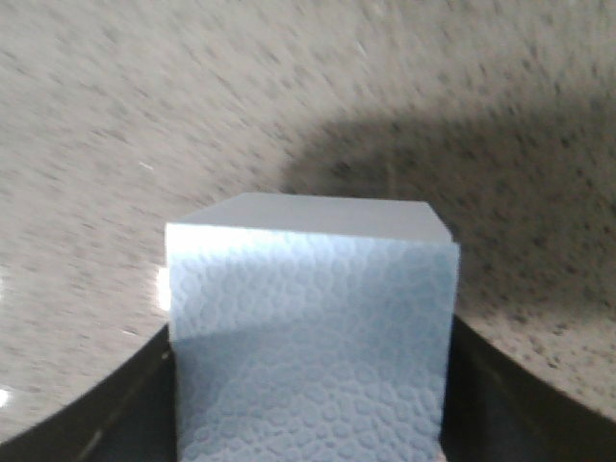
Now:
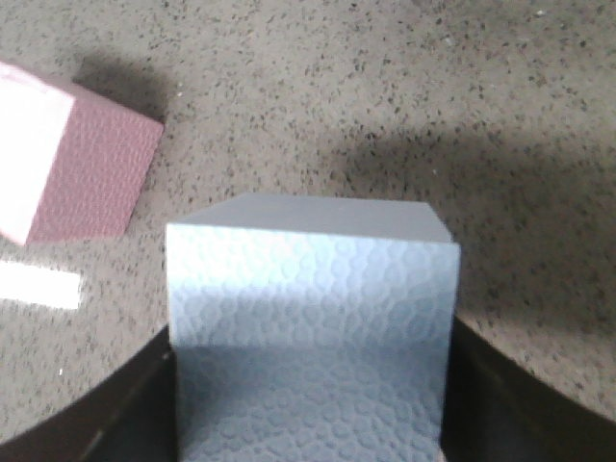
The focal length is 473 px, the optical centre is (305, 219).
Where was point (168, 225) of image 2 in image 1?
moved
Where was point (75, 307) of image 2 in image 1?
out of view
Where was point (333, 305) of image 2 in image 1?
moved
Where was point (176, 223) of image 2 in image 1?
moved
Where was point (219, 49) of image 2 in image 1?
out of view
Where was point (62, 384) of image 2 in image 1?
out of view
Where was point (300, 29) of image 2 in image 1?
out of view
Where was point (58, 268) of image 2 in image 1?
out of view
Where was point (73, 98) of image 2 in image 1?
out of view
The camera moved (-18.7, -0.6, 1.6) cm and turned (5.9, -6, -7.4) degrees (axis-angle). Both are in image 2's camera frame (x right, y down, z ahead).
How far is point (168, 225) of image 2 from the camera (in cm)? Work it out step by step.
Match in image 1: it moved, so can't triangulate
Depth by eye ≈ 9.9 cm
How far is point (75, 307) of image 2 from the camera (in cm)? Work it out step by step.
Match in image 1: out of view, so can't triangulate
Depth by eye ≈ 25.0 cm
